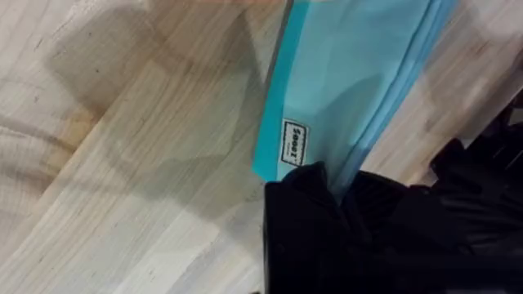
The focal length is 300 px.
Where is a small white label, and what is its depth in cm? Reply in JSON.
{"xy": [295, 138], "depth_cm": 20.9}
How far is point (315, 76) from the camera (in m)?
0.186
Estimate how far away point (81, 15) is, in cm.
16.8
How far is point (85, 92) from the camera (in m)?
0.185
